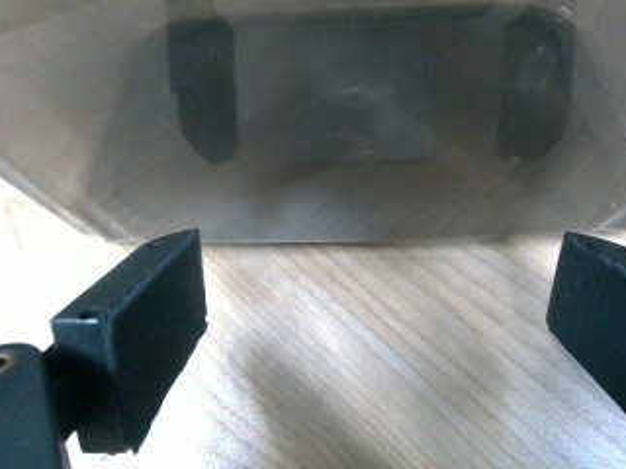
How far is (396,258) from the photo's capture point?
0.425 ft

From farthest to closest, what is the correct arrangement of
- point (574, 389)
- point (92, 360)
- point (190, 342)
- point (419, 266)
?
point (419, 266) > point (574, 389) > point (190, 342) > point (92, 360)

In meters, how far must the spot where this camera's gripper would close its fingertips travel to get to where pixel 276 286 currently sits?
0.03

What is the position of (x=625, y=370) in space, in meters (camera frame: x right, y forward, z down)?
(0.054, 0.070, 0.023)

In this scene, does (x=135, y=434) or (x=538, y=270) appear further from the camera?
(x=538, y=270)

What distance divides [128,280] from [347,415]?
0.07 meters

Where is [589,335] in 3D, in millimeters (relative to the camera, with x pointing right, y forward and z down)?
(52, 77, 19)

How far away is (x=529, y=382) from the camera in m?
0.11

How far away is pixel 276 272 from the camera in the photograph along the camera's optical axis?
0.430ft

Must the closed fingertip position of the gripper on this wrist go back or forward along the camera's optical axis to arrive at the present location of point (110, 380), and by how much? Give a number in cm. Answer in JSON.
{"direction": "back", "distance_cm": 4.8}

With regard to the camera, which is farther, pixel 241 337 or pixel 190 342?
pixel 241 337

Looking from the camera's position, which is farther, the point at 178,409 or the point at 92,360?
the point at 178,409

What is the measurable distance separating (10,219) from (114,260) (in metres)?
0.05

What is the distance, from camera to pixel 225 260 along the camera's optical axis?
13.5 cm

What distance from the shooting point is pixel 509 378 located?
108 mm

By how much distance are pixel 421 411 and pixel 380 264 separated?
0.140ft

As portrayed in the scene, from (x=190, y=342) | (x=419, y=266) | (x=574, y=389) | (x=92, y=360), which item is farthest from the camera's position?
(x=419, y=266)

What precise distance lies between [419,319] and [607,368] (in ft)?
0.17

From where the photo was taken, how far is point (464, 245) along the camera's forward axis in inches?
5.10

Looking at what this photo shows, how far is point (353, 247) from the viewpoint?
13.3cm

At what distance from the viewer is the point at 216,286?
13.1 centimetres

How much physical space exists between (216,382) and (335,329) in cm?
3.5

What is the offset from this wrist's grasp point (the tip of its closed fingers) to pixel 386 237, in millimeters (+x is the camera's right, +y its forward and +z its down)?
(8, 19, -6)

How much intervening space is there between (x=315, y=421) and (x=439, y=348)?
0.04 metres

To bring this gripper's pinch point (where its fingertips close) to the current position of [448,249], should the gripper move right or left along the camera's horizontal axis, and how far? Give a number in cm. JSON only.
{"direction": "right", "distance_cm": 2.8}

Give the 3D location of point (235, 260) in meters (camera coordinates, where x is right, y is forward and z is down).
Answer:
(-0.024, 0.135, 0.008)

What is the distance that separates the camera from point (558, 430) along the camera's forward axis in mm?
101
